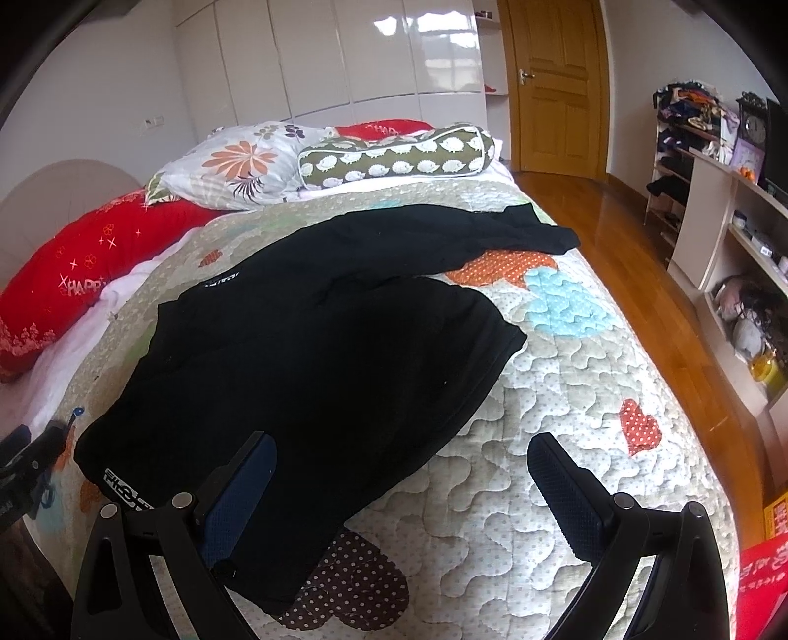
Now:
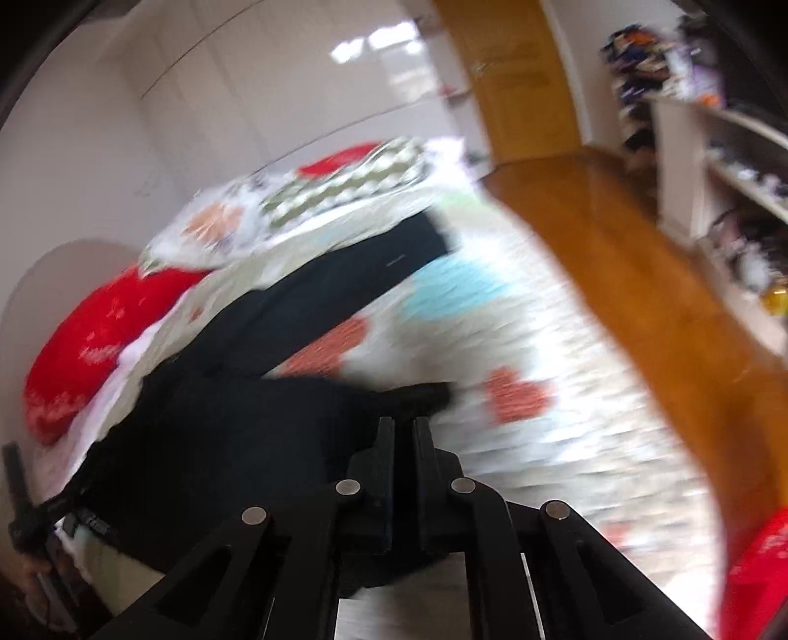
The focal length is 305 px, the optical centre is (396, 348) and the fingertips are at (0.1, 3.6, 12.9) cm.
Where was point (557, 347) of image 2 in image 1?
[652, 385]
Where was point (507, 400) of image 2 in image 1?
[635, 430]
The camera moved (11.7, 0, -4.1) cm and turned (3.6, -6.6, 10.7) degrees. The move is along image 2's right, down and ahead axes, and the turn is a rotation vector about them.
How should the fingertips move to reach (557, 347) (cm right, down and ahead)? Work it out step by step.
Match in image 1: (652, 385)
Lens distortion: too large to triangulate
Depth by eye ≈ 19.3 cm
Right of the camera ≈ 11.4 cm
Down from the camera ≈ -0.1 cm
From the fingertips = (right, down, depth) − fingertips = (11.4, -0.1, 19.3) − (0.1, 3.6, 12.9) = (11.3, -3.7, 6.4) cm
Is that point where the fingertips would close? no
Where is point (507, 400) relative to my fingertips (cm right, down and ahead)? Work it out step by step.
Match in image 1: (635, 430)
Lens distortion: too large to triangulate
Depth by eye ≈ 16.7 cm
Right of the camera ≈ 6.4 cm
Down from the camera ≈ 3.0 cm
From the fingertips = (right, down, depth) − fingertips = (6.4, 3.0, 16.7) − (0.1, 3.6, 12.9) = (6.3, -0.6, 3.8) cm
Is that point where the fingertips would close? no
